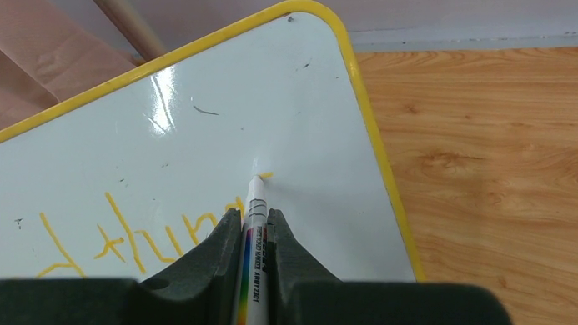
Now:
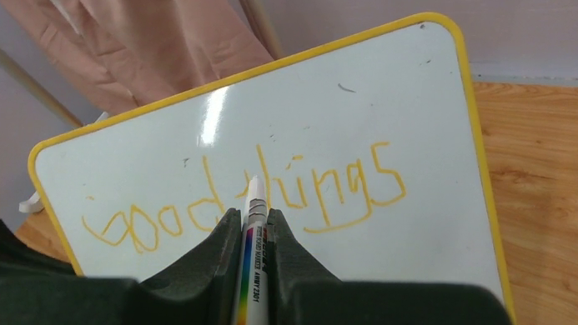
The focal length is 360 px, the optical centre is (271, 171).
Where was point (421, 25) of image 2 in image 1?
[289, 17]
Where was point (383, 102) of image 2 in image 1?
[256, 121]
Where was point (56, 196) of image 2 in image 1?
out of view
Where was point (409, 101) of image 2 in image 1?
[289, 117]
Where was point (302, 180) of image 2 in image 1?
[174, 228]
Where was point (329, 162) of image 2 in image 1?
[204, 204]
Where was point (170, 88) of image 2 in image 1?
[33, 107]
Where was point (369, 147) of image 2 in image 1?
[249, 179]
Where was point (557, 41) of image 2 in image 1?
out of view
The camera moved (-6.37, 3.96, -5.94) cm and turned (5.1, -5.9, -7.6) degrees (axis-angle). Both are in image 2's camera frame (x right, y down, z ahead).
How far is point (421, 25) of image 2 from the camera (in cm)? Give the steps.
Same point in image 1: (289, 17)
Lens distortion: small
With the camera's turn undone = (289, 17) rotated by (-5.1, 5.9, 7.6) degrees = (343, 58)
Disparity in x = 343 - 421 = -78 px
Pixels from centre = 343 - 271 = 72 px
Depth = (focal length * move right - pixels from centre * move ahead) / disparity = (360 * (-6.37) - 72 * (-5.94)) / (-78) = (-2293.2 - (-427.68)) / (-78) = -1865.52 / (-78) = 23.9 cm
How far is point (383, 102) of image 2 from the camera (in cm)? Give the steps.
Same point in image 1: (256, 121)
Lens distortion: small
With the camera's turn undone = (256, 121) rotated by (-5.1, 5.9, 7.6) degrees = (298, 154)
Disparity in x = 298 - 383 = -85 px
Pixels from centre = 298 - 271 = 27 px
Depth = (focal length * move right - pixels from centre * move ahead) / disparity = (360 * (-6.37) - 27 * (-5.94)) / (-85) = (-2293.2 - (-160.38)) / (-85) = -2132.82 / (-85) = 25.1 cm
